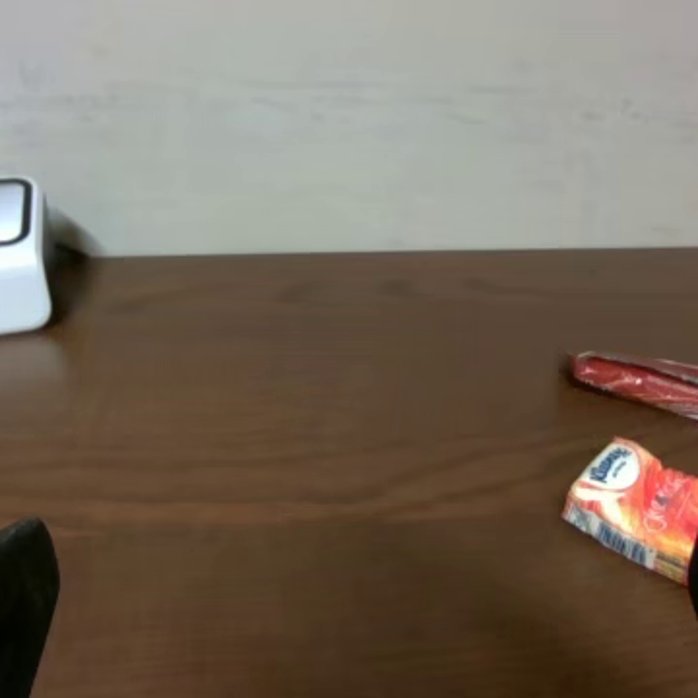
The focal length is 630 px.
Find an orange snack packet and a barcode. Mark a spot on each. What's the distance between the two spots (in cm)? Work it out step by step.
Orange snack packet: pixel (636, 503), depth ≈ 30.6 cm
Barcode: pixel (615, 541), depth ≈ 30.7 cm
Difference across the image ≈ 2.2 cm
Depth difference = 30.7 − 30.6 = 0.1 cm
Straight-line distance = √(difference across the image² + depth difference²) = √(2.2² + 0.1²) = 2.2 cm
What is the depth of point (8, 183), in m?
0.501
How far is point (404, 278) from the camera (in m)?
0.579
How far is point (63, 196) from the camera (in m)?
0.570
